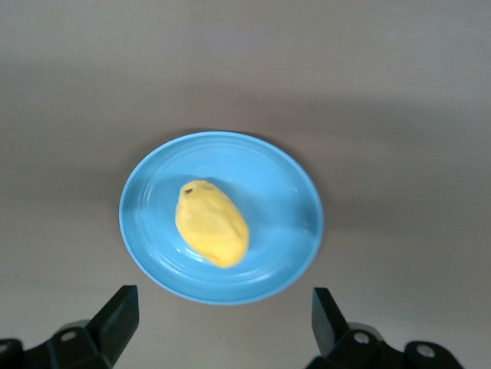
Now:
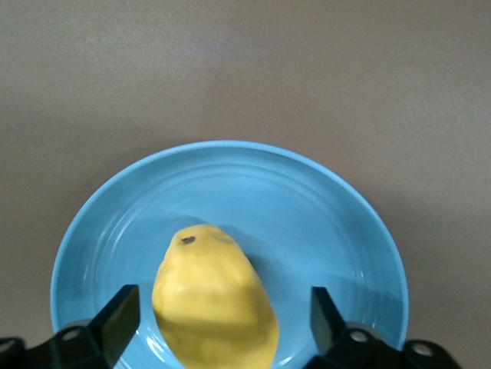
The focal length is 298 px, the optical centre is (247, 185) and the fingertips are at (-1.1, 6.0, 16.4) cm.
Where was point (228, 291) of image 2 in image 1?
[214, 213]
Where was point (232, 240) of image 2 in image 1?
[213, 186]
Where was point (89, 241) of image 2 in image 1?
[133, 198]
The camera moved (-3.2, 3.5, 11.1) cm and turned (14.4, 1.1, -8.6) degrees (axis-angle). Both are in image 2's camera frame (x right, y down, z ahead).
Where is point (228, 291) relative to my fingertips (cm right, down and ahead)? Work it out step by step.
In image 1: (214, 213)
Lens distortion: small
Corrected for the turn = (214, 213) rotated by (-14.4, -1.1, 8.6) degrees = (196, 286)
Shift in x = 196 − 228 = -32 px
Pixels from centre = 196 − 247 = -51 px
Depth = (focal length × move right − pixels from centre × move ahead) ÷ shift = (298 × (-3.2) − (-51) × 11.1) ÷ (-32) = (-953.6 − (-566.1)) ÷ (-32) = -387.5 ÷ (-32) = 12.1 cm
Right of the camera = (x − centre x) × depth ÷ focal length = (228 − 247) × 12.1 ÷ 298 = -0.8 cm
Down from the camera = (y − centre y) × depth ÷ focal length = (291 − 185) × 12.1 ÷ 298 = 4.3 cm
Offset = (right, down, depth) − fingertips = (-0.8, 4.3, 12.1) − (-1.1, 6.0, 16.4) = (0.3, -1.7, -4.3) cm
Would the fingertips close on that exact spot? no
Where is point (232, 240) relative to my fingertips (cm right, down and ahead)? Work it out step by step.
In image 1: (213, 186)
Lens distortion: small
Corrected for the turn = (213, 186) rotated by (-14.4, -1.1, 8.6) degrees = (201, 257)
Shift in x = 201 − 232 = -31 px
Pixels from centre = 201 − 247 = -46 px
Depth = (focal length × move right − pixels from centre × move ahead) ÷ shift = (298 × (-3.2) − (-46) × 11.1) ÷ (-31) = (-953.6 − (-510.6)) ÷ (-31) = -443 ÷ (-31) = 14.3 cm
Right of the camera = (x − centre x) × depth ÷ focal length = (232 − 247) × 14.3 ÷ 298 = -0.7 cm
Down from the camera = (y − centre y) × depth ÷ focal length = (240 − 185) × 14.3 ÷ 298 = 2.6 cm
Offset = (right, down, depth) − fingertips = (-0.7, 2.6, 14.3) − (-1.1, 6.0, 16.4) = (0.4, -3.4, -2.1) cm
Would the fingertips close on that exact spot? no
